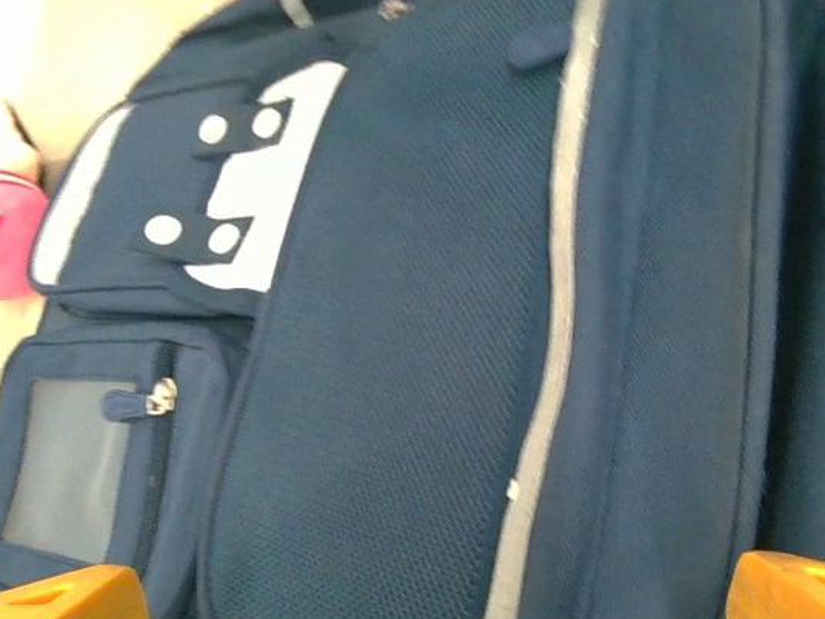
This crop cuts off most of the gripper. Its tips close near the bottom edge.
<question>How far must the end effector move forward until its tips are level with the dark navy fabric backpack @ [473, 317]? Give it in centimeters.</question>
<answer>9.4 centimeters</answer>
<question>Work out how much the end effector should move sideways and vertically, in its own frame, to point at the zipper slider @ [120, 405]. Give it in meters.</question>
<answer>0.130 meters left, 0.051 meters down</answer>
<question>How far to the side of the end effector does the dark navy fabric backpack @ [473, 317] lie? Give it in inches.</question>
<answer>0.4 inches right</answer>
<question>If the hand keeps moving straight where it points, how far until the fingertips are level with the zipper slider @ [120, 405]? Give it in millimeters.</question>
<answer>145 millimeters</answer>
